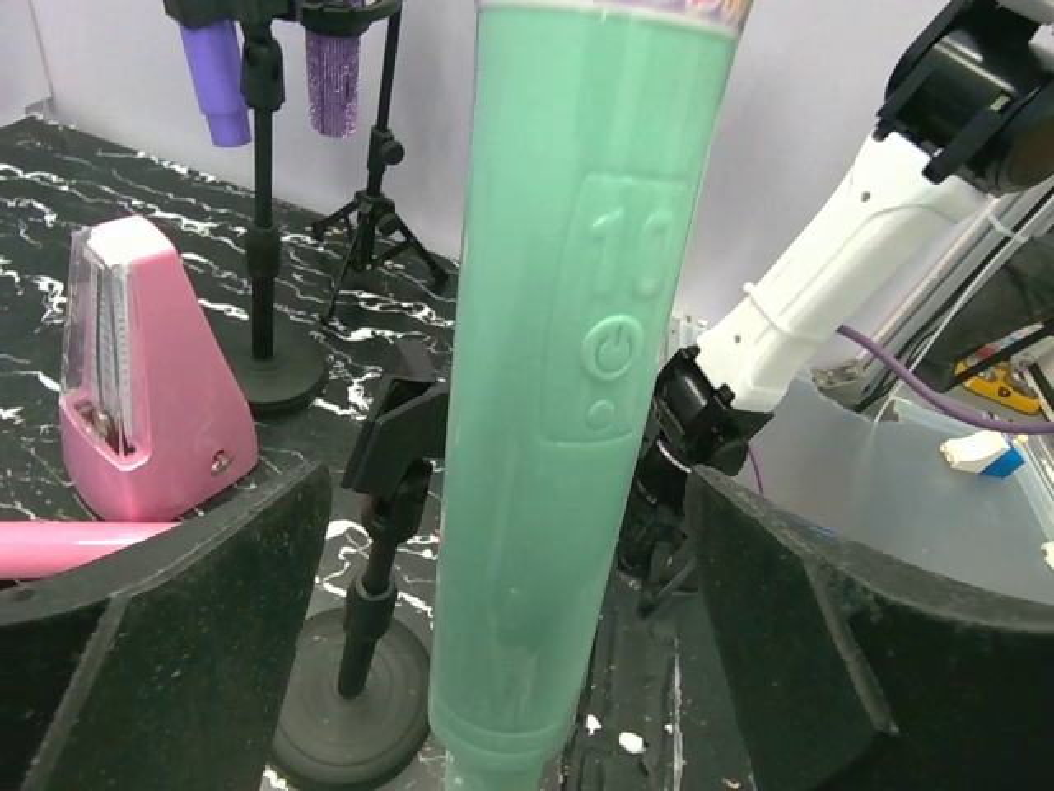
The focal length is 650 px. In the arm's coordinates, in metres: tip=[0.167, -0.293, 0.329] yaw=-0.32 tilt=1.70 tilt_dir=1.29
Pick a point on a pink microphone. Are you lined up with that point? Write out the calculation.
Pink microphone: at (38, 551)
Where the gripper would land if lowered vertically: below the image
Gap right in the image ≈ -0.216 m
Gap up in the image ≈ 0.119 m
Image right, in the arm's axes = (cos(yaw), sin(yaw)) = (cos(-0.32), sin(-0.32)) = (0.949, -0.315)
Image up, in the arm's axes = (-sin(yaw), cos(yaw)) = (0.315, 0.949)
Move = gap right · image right + gap up · image up = -0.216 · (0.949, -0.315) + 0.119 · (0.315, 0.949) = (-0.167, 0.181) m
Goal = tip + move = (0.167, -0.293) + (-0.167, 0.181) = (0.000, -0.112) m
Distance to move = √((-0.167)² + 0.181²) = 0.246 m
Lined up (within 0.02 m)? 0.246 ≥ 0.02, so no
